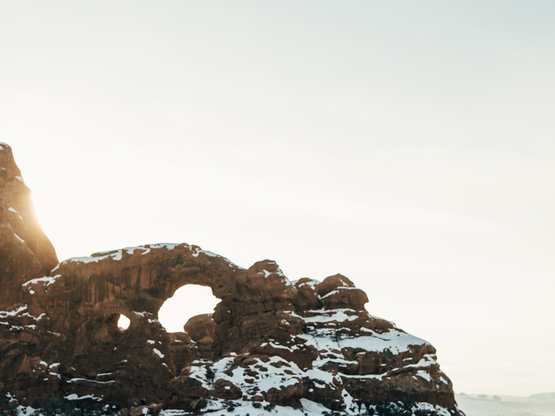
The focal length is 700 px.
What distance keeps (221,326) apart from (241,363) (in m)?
6.35

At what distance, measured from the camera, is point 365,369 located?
4656 cm

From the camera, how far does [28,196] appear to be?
176 ft

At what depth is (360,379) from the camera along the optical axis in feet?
151

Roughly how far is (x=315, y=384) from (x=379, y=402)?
4127mm

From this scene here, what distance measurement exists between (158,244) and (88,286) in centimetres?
610

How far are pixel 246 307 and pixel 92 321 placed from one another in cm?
1085

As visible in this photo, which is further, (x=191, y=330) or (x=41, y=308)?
(x=191, y=330)

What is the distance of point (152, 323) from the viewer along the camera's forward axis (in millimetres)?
47077

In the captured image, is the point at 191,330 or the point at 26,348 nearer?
the point at 26,348

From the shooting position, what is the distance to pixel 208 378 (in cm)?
4210

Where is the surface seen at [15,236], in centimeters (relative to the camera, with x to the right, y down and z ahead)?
(-1953, 216, 4980)

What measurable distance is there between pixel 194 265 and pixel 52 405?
14545 mm

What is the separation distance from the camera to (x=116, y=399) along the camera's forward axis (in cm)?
4313

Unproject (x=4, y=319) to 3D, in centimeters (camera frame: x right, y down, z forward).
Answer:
(-1881, 769, 4547)

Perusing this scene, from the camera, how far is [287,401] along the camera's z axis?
40695 mm

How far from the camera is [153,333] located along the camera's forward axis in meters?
46.8

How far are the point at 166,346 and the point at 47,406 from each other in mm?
9555

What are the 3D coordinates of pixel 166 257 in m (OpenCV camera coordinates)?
(-8.18, 3.76, 50.15)

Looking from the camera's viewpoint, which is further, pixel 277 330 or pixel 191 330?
pixel 191 330

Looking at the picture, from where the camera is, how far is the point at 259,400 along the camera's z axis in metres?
39.9
